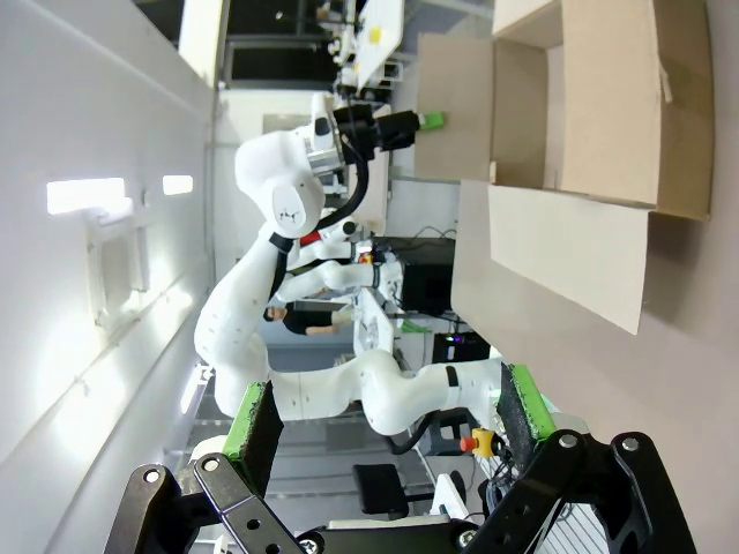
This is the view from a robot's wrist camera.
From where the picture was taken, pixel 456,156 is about 63.1 cm away.
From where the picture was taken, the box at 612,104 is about 33.3 cm away.
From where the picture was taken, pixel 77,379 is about 209.6 cm away.
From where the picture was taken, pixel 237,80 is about 557.9 cm away.
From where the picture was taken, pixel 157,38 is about 316.6 cm away.
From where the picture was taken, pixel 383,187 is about 204.3 cm away.
